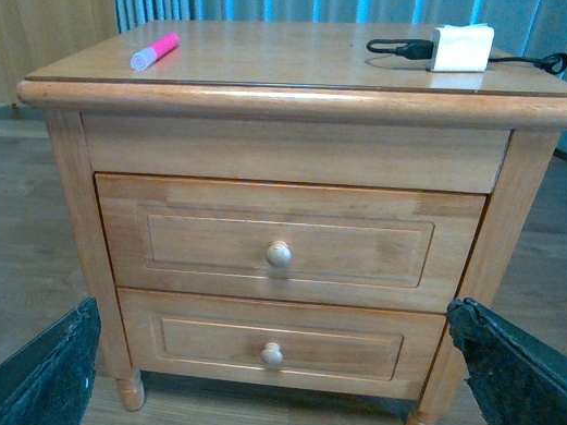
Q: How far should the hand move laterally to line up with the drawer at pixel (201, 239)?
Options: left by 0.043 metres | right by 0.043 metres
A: left by 0.043 metres
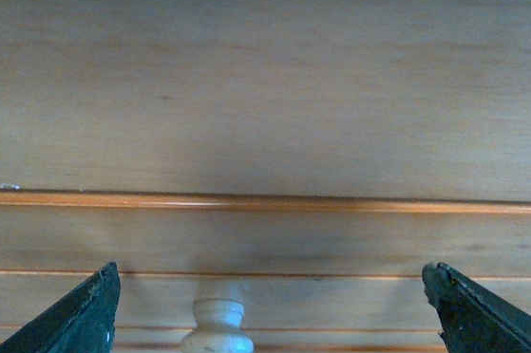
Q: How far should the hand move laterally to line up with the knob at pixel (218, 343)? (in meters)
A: left by 0.014 metres
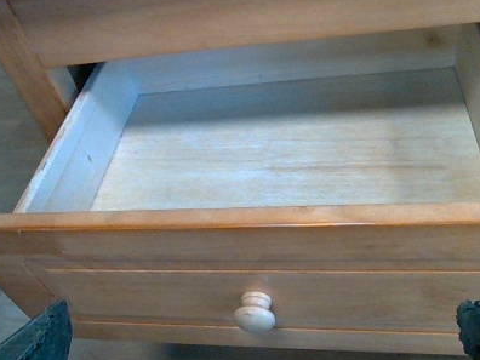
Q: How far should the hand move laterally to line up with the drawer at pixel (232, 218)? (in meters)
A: left by 0.002 metres
